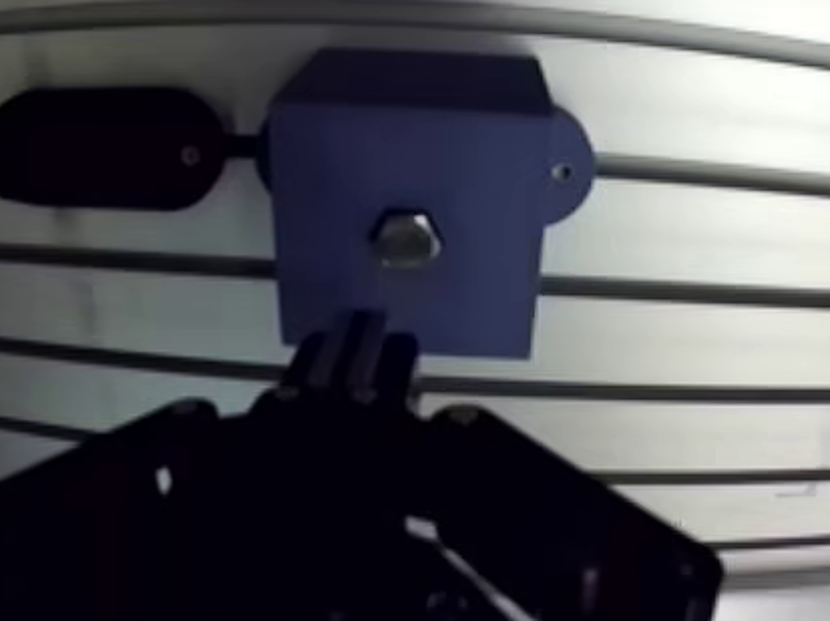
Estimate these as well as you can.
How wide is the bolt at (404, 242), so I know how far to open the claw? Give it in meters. 0.018
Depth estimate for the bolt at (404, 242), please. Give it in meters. 0.205
